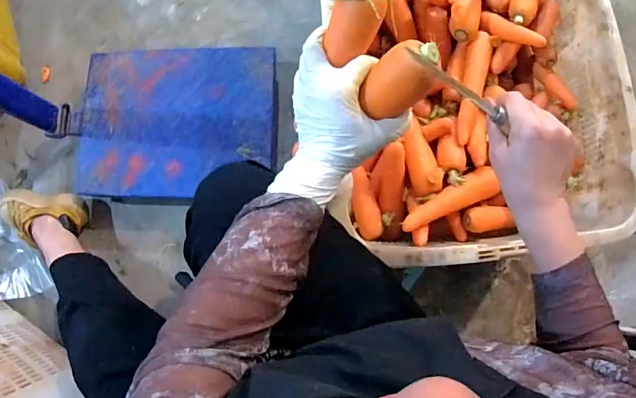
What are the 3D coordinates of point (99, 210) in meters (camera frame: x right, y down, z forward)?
(-0.460, 0.031, 0.887)

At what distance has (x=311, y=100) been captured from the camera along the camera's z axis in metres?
0.430

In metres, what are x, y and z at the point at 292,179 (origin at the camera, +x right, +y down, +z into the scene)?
(-0.024, -0.018, 0.433)

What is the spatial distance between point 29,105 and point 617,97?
0.982m

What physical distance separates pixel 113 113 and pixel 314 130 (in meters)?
0.555

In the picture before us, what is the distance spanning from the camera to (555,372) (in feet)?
0.820

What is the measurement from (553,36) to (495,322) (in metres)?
0.569

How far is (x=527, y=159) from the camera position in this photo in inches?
15.25

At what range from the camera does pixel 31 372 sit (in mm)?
671

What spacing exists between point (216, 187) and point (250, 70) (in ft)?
1.405

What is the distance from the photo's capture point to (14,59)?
84.1cm

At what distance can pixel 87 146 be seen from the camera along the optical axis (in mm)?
816

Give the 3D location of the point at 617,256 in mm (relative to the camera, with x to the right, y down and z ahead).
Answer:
(669, 145, 861)

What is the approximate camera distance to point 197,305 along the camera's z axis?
0.384m

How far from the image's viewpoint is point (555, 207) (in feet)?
1.290

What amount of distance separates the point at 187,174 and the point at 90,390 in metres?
0.422

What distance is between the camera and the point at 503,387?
25.1cm

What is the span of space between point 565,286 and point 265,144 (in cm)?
59.0

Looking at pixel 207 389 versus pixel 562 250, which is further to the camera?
pixel 562 250
